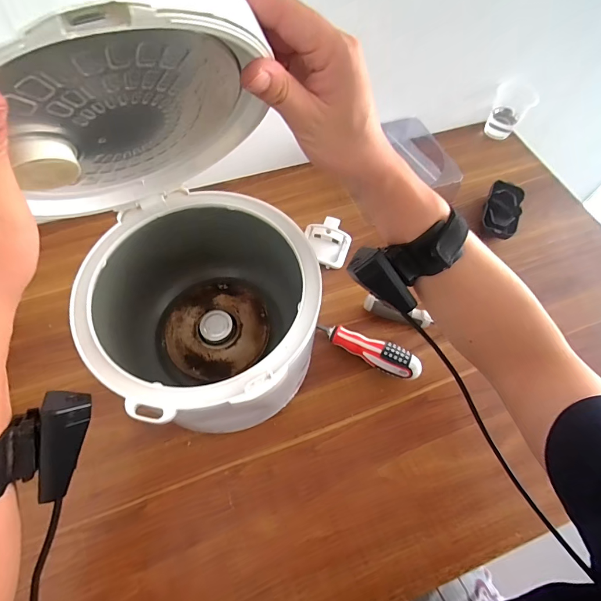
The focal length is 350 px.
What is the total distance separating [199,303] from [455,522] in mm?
368

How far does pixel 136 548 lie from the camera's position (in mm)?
355

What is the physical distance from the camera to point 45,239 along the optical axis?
1.677 ft

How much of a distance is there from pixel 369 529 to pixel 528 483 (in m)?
0.179

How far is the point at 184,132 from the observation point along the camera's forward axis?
0.269 metres

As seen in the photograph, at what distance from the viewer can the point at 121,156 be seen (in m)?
0.256

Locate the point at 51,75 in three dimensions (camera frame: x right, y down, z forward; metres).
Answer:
(-0.117, -0.105, 0.163)

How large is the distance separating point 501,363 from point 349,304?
0.218m

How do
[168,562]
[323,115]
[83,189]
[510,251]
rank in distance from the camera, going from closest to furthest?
[323,115], [83,189], [168,562], [510,251]

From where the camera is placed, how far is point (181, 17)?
0.149m

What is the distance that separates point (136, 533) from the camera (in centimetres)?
36.2

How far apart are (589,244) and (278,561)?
2.071 ft

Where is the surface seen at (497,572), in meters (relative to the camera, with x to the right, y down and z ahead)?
(0.270, 0.374, 0.480)

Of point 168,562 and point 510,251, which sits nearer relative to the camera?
point 168,562

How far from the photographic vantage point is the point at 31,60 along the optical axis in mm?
151

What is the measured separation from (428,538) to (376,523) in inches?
2.17

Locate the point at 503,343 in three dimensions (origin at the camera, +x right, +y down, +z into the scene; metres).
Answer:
(0.173, 0.037, 0.297)

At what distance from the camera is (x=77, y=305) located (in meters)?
0.286

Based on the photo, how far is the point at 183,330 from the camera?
1.249ft

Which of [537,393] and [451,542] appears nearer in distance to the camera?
[537,393]

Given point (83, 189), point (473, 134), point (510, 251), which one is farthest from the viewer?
point (473, 134)

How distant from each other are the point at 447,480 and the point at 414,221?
301 mm

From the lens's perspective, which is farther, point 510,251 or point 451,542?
point 510,251
